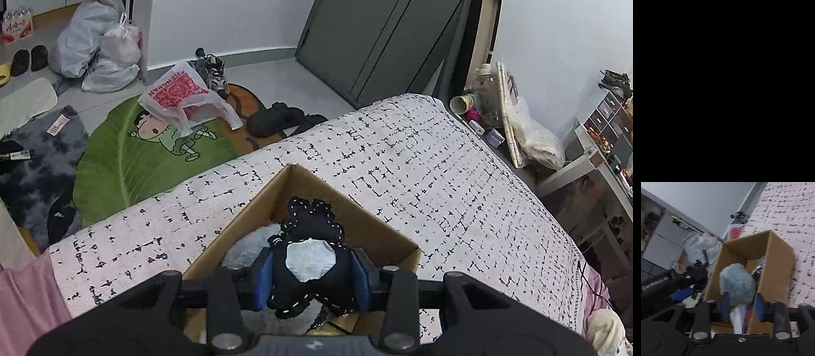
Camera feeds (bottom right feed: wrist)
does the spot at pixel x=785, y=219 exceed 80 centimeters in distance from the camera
no

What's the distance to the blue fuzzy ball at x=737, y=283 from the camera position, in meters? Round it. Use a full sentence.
The blue fuzzy ball at x=737, y=283 is at a depth of 0.27 meters.

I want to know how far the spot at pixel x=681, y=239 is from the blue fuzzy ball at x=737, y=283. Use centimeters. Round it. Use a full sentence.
A straight line from the spot at pixel x=681, y=239 to the blue fuzzy ball at x=737, y=283 would be 232 centimeters long.

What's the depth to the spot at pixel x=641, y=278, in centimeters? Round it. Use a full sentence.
From the lens, the spot at pixel x=641, y=278 is about 259 centimeters away.

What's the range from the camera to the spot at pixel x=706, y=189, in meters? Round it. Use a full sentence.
The spot at pixel x=706, y=189 is at a depth of 1.20 meters.

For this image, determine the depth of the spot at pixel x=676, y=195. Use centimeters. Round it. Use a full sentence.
From the viewpoint of this photo, the spot at pixel x=676, y=195 is 109 centimeters away.

